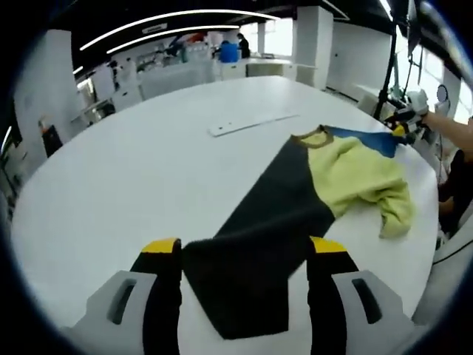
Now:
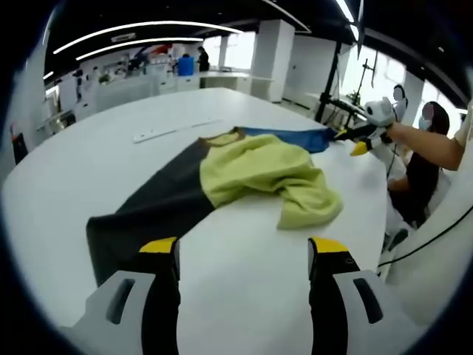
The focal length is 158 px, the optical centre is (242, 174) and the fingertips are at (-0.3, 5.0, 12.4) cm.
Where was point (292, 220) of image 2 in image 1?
[390, 230]
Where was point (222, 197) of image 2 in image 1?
[343, 209]
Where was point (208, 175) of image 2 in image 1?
[322, 183]
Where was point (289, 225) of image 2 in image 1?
[387, 235]
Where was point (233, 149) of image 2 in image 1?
[333, 152]
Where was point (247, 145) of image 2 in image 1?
[341, 148]
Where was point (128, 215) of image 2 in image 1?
[246, 239]
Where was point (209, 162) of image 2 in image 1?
[318, 167]
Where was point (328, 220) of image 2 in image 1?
[408, 228]
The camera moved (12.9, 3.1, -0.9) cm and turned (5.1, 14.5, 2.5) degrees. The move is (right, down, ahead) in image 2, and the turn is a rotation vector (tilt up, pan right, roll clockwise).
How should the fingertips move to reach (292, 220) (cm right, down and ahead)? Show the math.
Same point in image 1: (390, 230)
Lens distortion: too large to triangulate
Depth by eye ~ 20.9 cm
Right of the camera ~ 7.1 cm
Down from the camera ~ 6.4 cm
From the fingertips = (right, down, depth) - fingertips = (7.1, 6.4, 20.9) - (-0.3, 5.0, 12.4) = (7.4, 1.4, 8.5) cm
Would closing now pinch that exact spot? no
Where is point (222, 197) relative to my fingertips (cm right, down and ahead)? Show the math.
Same point in image 1: (343, 209)
Lens distortion: too large to triangulate
Depth by eye ~ 23.2 cm
Right of the camera = (x - centre x) * depth / focal length = (222 - 242) * 23.2 / 158 = -2.9 cm
Down from the camera = (y - centre y) * depth / focal length = (197 - 174) * 23.2 / 158 = 3.4 cm
From the fingertips = (right, down, depth) - fingertips = (-2.9, 3.4, 23.2) - (-0.3, 5.0, 12.4) = (-2.6, -1.6, 10.8) cm
Would closing now pinch that exact spot? no
